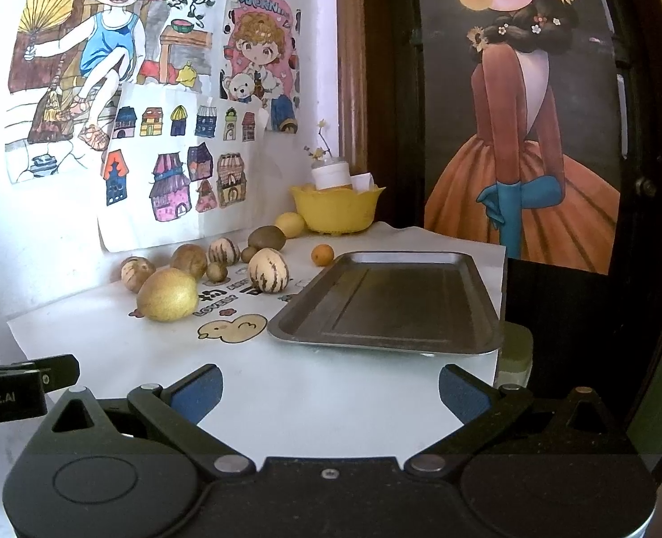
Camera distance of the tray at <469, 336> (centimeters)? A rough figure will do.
28cm
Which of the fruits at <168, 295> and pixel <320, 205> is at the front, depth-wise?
the fruits at <168, 295>
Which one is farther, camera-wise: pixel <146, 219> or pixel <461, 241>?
pixel <461, 241>
